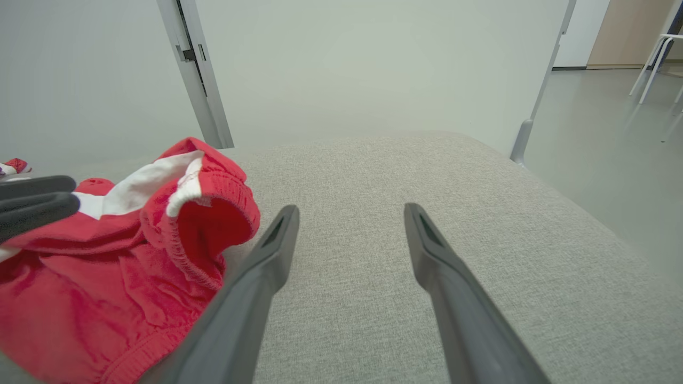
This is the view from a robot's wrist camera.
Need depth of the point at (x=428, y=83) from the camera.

Depth: 74.8 centimeters.

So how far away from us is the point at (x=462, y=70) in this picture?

The point at (x=462, y=70) sits about 74.7 centimeters away.

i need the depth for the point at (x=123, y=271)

Around 19.2 centimeters.

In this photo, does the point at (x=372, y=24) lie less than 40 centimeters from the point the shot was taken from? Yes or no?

no

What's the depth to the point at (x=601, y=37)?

Its depth is about 250.5 centimeters.

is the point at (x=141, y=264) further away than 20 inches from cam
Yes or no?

no

